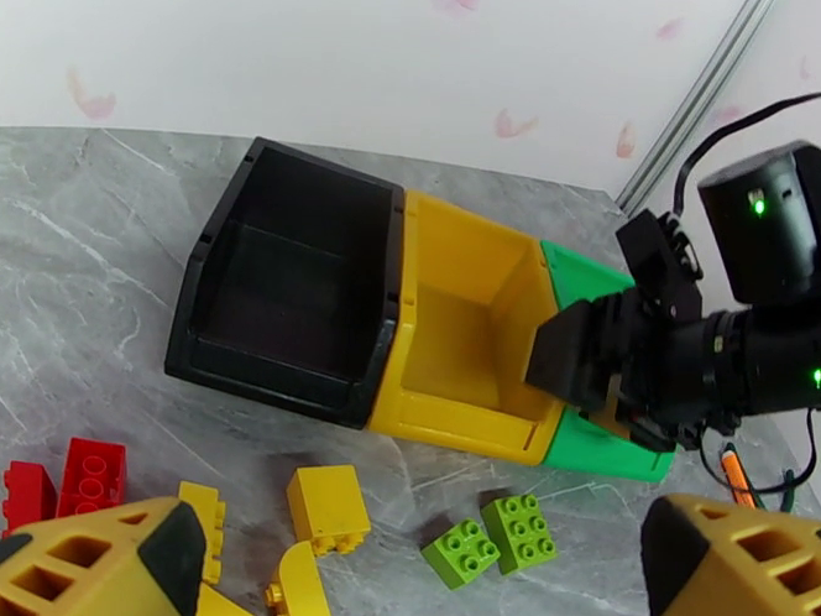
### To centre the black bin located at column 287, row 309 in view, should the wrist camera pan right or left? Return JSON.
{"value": "left"}

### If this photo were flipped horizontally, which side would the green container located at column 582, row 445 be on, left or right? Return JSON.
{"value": "left"}

